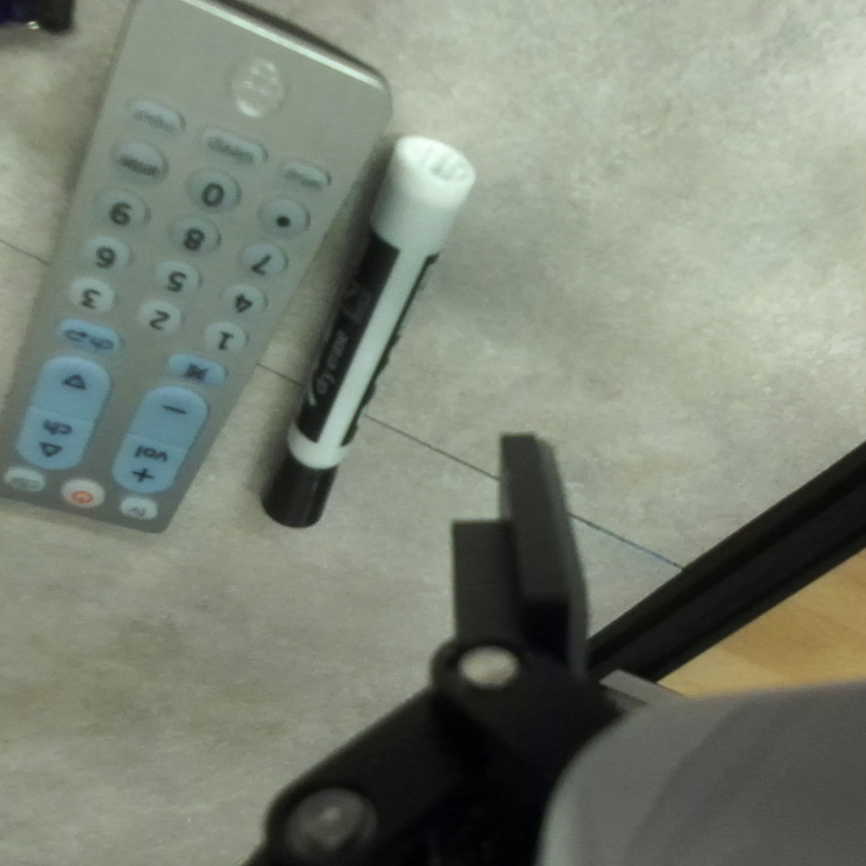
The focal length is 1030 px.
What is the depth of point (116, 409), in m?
0.247
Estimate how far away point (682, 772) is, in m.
0.076
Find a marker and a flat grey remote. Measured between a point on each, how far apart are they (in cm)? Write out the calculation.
Marker: pixel (368, 330), depth ≈ 24.3 cm
Flat grey remote: pixel (189, 252), depth ≈ 21.2 cm
Offset in the image plane ≈ 3.6 cm
Depth offset = 24.3 − 21.2 = 3.1 cm
Distance = √(offset in the image plane² + depth offset²) = √(3.6² + 3.1²) = 4.8 cm
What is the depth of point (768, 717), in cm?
7.9
